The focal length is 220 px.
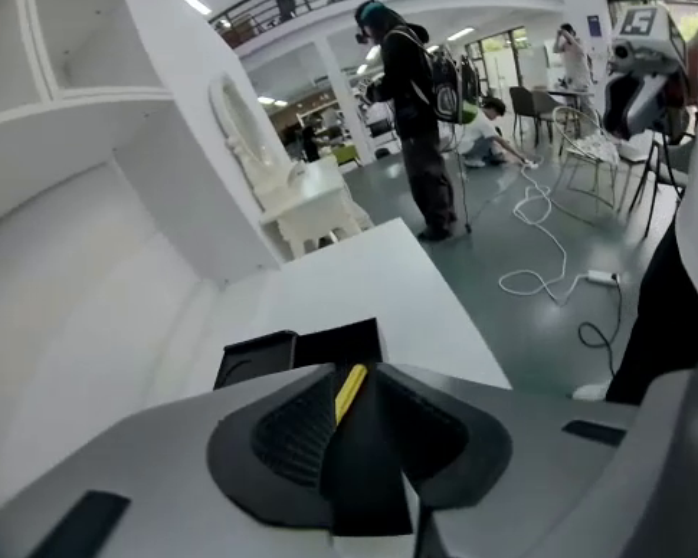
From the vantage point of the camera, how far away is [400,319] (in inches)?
13.02

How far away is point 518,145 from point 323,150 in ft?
11.428

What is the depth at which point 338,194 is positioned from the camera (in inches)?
39.55

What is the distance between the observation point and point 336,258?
0.521 meters

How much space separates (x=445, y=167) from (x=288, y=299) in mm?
1329

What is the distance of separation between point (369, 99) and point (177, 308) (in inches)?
55.38

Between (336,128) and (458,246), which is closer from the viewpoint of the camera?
(458,246)

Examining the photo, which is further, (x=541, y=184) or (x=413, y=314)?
(x=541, y=184)

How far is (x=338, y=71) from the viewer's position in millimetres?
2584

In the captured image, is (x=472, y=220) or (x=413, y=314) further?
(x=472, y=220)

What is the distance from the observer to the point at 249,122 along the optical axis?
48.79 inches

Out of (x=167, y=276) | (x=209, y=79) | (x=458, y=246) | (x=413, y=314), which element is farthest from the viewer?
(x=458, y=246)

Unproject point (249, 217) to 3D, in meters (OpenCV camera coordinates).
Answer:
(-0.250, -0.149, 0.507)

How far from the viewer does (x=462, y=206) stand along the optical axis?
5.672ft

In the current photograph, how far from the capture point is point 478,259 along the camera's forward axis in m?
1.289

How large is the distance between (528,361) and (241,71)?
3017mm

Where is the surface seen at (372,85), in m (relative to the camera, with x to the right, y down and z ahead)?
(0.120, -1.127, 0.981)

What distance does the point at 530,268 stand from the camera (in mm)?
1067

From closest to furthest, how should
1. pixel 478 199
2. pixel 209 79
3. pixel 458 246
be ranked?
pixel 209 79
pixel 458 246
pixel 478 199

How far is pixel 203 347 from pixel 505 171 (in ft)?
9.326

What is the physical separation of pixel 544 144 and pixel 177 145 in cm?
380.8

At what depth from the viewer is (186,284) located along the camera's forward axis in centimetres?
50.8

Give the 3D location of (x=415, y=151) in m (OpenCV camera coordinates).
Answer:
(0.390, -0.758, 1.127)
